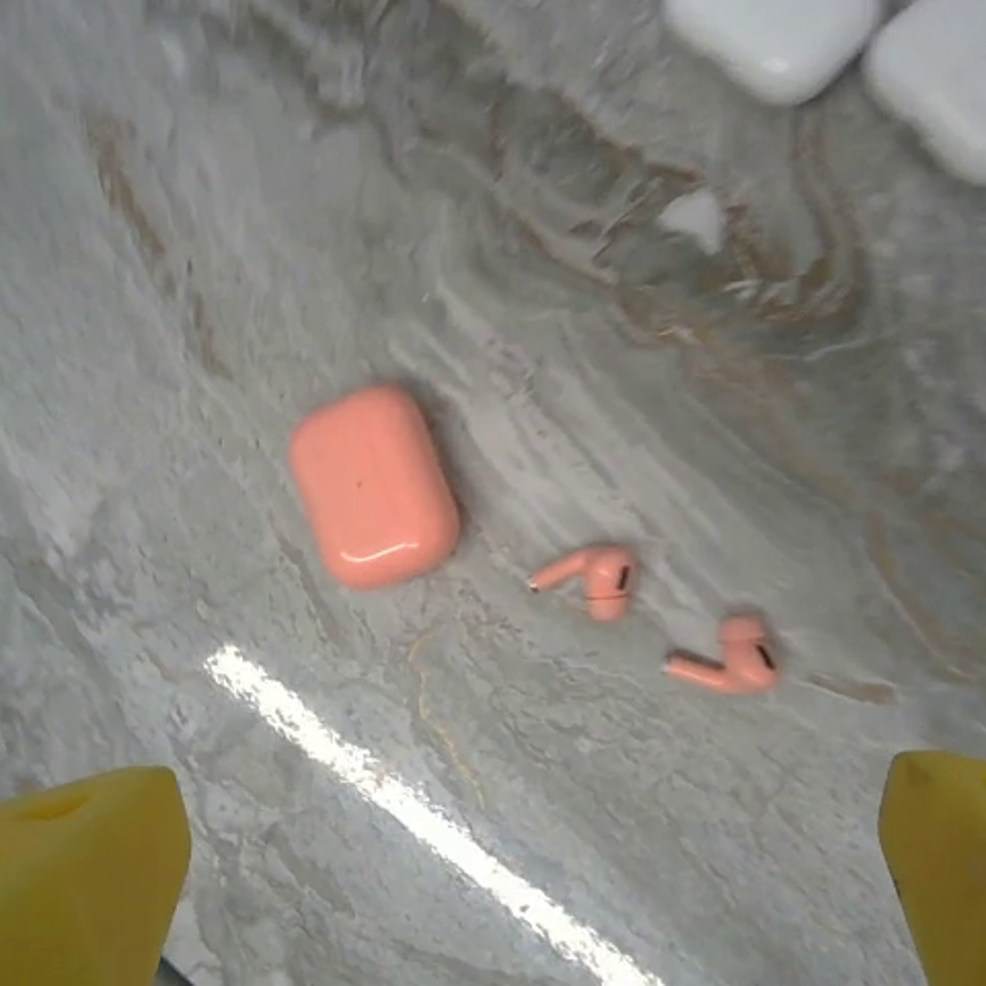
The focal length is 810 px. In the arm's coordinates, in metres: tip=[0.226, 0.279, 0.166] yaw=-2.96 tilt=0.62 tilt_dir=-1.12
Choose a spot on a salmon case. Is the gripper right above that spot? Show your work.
Salmon case: at (376, 485)
Spot straight below the gripper: (626, 687)
Error right in the image ≈ -0.069 m
Error up in the image ≈ 0.060 m
Image right, in the arm's axes = (cos(yaw), sin(yaw)) = (cos(-2.96), sin(-2.96)) = (-0.984, -0.181)
Image up, in the arm's axes = (-sin(yaw), cos(yaw)) = (0.181, -0.984)
Move = error right · image right + error up · image up = -0.069 · (-0.984, -0.181) + 0.060 · (0.181, -0.984) = (0.079, -0.047) m
Target = tip + move = (0.226, 0.279) + (0.079, -0.047) = (0.305, 0.232) m
Distance to move = √(0.079² + (-0.047)²) = 0.092 m
Lined up (within 0.02 m)? 0.092 ≥ 0.02, so no
